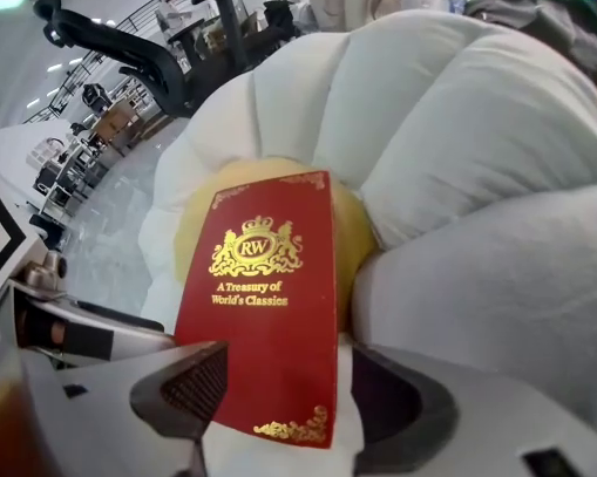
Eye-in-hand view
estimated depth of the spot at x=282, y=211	19 centimeters
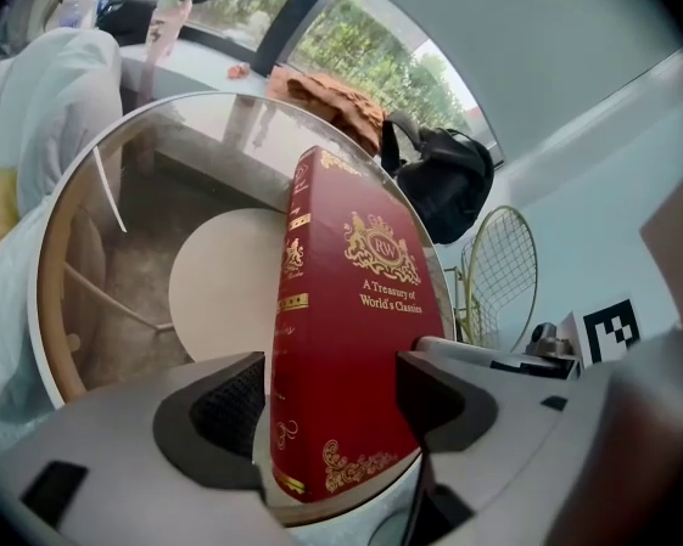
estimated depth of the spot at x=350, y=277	13 centimeters
